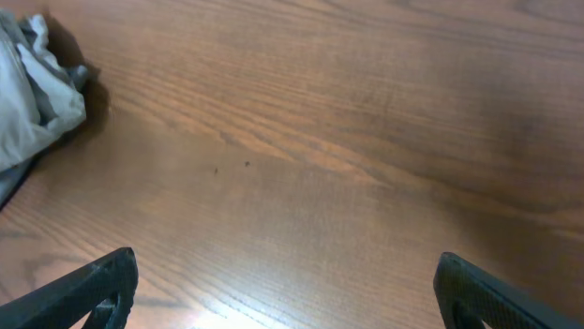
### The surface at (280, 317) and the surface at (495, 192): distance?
approx 23.9 centimetres

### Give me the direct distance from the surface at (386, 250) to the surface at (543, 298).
approx 13.1 centimetres

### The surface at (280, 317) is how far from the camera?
Somewhere near 29.2 centimetres.

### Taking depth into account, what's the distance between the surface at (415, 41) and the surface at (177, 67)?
About 30.9 centimetres, straight-line.

